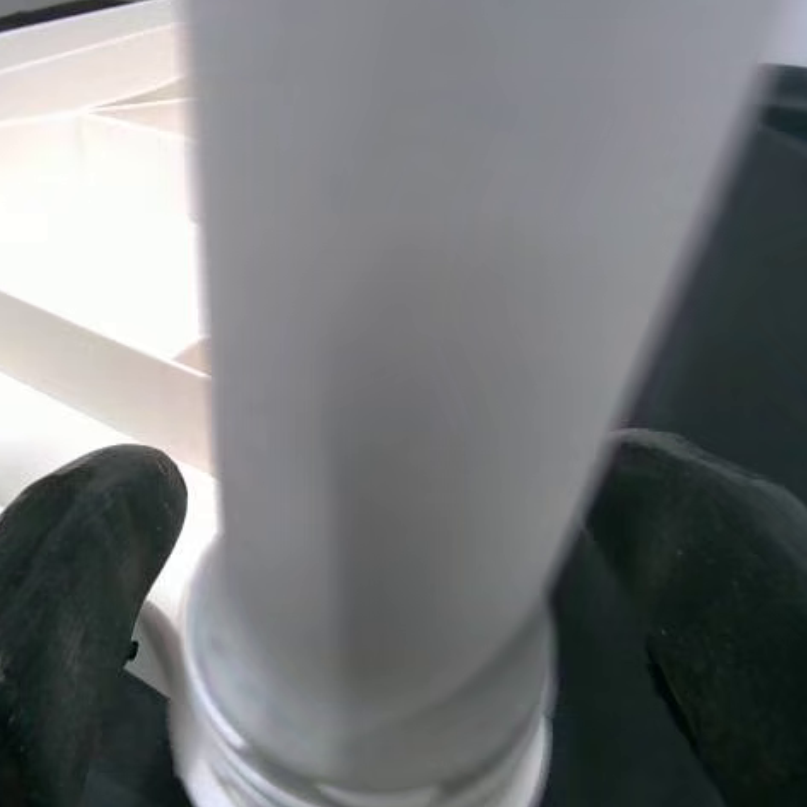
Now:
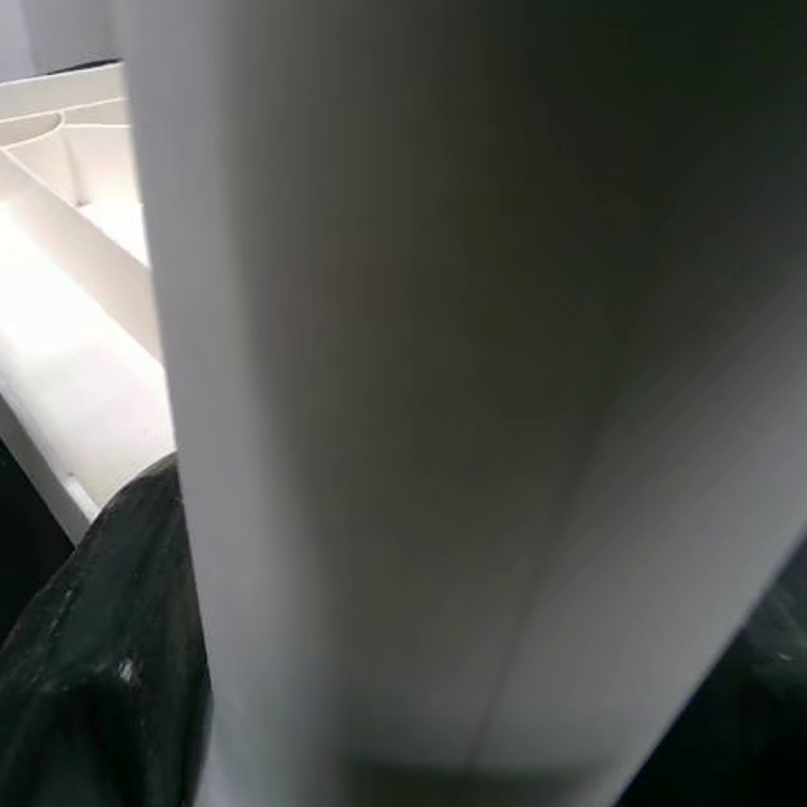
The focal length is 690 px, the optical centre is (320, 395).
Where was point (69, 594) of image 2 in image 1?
on the gripper
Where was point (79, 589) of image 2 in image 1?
on the gripper
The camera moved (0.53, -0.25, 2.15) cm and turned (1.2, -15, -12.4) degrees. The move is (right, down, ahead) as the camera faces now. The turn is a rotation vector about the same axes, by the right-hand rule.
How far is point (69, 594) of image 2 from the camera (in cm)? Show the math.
Match in image 1: it moves with the camera, so can't triangulate
Depth ~ 6.1 cm
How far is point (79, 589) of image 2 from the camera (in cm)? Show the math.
Match in image 1: it moves with the camera, so can't triangulate
Depth ~ 6.2 cm
